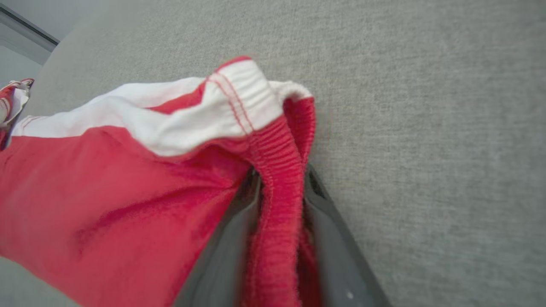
What's the distance to the spot at pixel (238,183) from the camera position?
About 9.7 centimeters
What's the distance to the spot at pixel (408,219) from the camera position?
About 7.8 centimeters
What's the distance to the spot at pixel (300,143) from the camera position?
About 9.3 centimeters
What's the distance to the spot at pixel (388,207) from the camera position?
About 8.2 centimeters
What's the distance to the spot at pixel (487,28) from the camera position?
About 8.7 centimeters
What's the distance to the spot at pixel (270,118) from the camera position?
About 8.0 centimeters
What's the camera depth reading for the spot at pixel (348,177)?
About 9.0 centimeters
what is distance between the spot at pixel (388,207) and the spot at pixel (348,177)
About 1.9 centimeters
